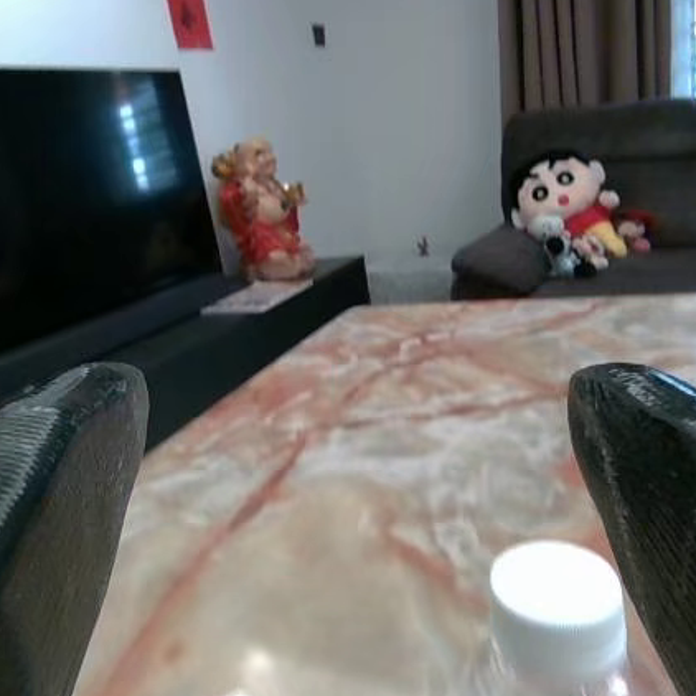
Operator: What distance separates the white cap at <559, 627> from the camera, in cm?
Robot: ~14.3 cm
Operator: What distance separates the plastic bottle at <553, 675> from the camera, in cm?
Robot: ~14.7 cm
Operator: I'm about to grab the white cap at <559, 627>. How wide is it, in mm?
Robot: ~28 mm
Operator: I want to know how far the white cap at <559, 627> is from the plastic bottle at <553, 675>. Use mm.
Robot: ~13 mm
